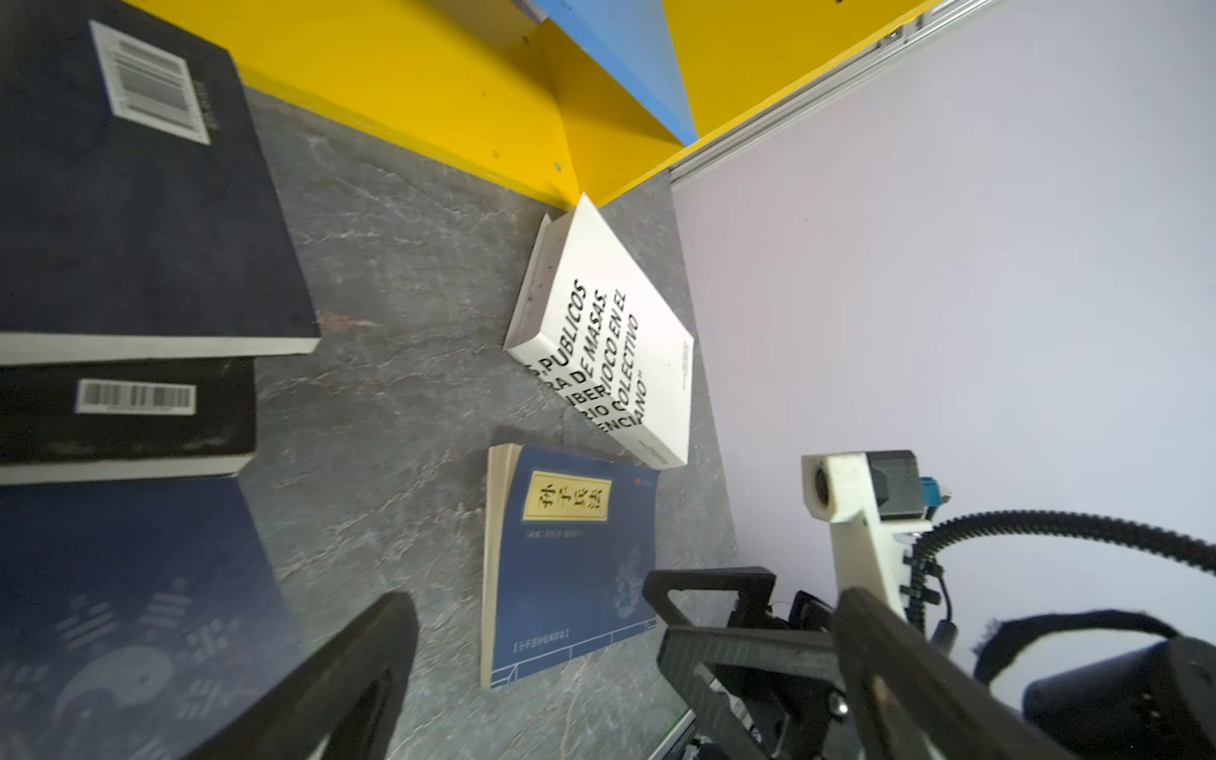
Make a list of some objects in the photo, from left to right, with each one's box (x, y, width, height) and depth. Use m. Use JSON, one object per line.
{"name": "yellow shelf", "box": [128, 0, 809, 208], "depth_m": 0.352}
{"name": "blue book", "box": [480, 444, 179, 244], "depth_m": 0.308}
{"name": "white book", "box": [504, 195, 190, 274], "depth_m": 0.354}

